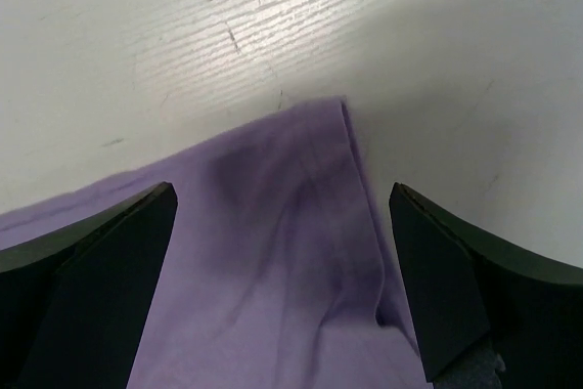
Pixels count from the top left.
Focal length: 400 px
Input: Is the purple cloth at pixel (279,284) inside 130 millimeters of the manipulator's finger tips?
Options: Yes | No
Output: Yes
